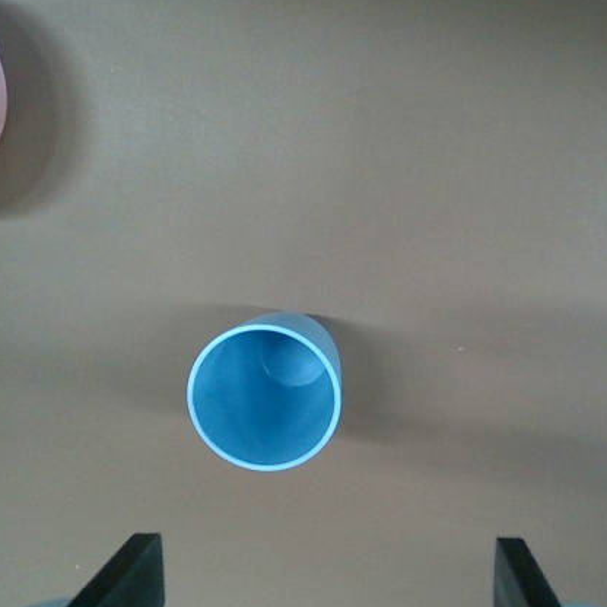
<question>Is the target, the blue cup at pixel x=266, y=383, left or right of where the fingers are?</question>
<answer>left</answer>
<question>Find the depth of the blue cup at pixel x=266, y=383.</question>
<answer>approx. 385mm</answer>
